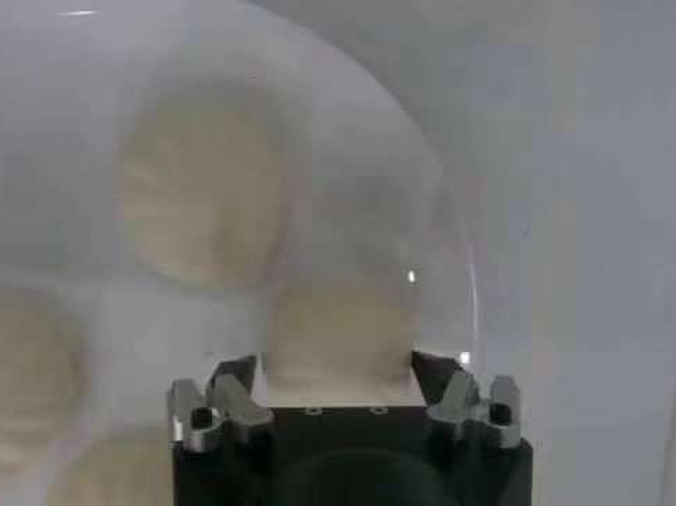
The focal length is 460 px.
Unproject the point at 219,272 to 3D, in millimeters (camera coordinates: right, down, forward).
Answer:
(-58, 10, 220)

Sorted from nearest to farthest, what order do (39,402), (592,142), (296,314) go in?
(39,402), (296,314), (592,142)

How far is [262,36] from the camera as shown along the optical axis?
7.93 inches

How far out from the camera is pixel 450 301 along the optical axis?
25.4cm

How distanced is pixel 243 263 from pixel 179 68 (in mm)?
94

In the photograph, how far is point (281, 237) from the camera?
229mm

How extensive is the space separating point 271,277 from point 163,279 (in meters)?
0.053

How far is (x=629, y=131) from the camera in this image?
0.304 metres

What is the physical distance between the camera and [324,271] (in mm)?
237

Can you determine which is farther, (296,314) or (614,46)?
(614,46)

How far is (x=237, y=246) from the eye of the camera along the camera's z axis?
22.1 centimetres

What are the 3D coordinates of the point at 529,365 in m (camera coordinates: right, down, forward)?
(0.120, 0.071, 0.290)

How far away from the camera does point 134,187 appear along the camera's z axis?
0.670ft

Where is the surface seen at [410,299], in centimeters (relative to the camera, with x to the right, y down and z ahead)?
(3.9, 2.5, 24.9)

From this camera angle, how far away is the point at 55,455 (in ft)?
0.661

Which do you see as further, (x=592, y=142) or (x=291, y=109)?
(x=592, y=142)

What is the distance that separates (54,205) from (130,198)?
32mm

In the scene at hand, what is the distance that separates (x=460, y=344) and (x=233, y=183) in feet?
0.499

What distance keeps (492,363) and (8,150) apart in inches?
10.87

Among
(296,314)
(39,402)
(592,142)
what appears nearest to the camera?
(39,402)

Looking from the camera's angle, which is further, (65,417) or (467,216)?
(467,216)

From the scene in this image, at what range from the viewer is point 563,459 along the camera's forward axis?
0.305 meters

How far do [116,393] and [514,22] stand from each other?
0.297m
